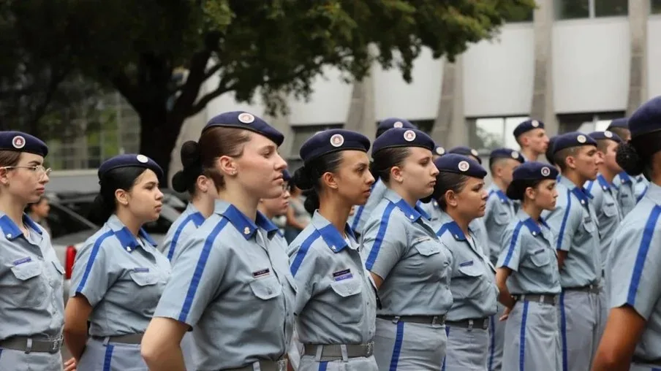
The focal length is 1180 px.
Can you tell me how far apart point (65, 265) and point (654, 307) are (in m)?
9.42

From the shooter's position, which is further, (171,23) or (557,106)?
(557,106)

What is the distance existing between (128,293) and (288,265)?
6.32 ft

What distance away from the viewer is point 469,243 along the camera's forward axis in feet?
23.3

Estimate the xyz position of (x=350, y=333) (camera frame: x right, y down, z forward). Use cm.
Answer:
(9, 66, 530)

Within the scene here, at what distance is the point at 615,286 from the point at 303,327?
1.70 meters

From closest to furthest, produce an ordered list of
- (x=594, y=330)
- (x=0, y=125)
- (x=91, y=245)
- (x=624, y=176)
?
1. (x=91, y=245)
2. (x=594, y=330)
3. (x=624, y=176)
4. (x=0, y=125)

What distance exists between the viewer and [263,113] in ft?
93.2

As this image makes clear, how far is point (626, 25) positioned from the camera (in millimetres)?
30812

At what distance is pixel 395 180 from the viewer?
21.3 ft

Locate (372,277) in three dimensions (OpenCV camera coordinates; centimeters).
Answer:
(22, 48, 615)

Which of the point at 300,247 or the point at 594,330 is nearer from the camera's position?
the point at 300,247

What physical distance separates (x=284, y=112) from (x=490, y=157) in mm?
14787

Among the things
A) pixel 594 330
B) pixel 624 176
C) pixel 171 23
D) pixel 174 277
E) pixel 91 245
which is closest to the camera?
pixel 174 277

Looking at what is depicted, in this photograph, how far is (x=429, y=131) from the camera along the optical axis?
33250 mm

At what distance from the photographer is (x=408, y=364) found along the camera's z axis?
20.1 ft

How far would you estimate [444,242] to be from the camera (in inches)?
276

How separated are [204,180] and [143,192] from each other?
0.36m

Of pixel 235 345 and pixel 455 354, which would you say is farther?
pixel 455 354

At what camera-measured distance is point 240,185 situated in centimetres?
457

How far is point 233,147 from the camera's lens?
4.56 meters

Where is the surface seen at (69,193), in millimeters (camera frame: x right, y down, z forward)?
(-3256, 96, 14758)

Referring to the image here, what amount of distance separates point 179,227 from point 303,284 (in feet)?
8.62
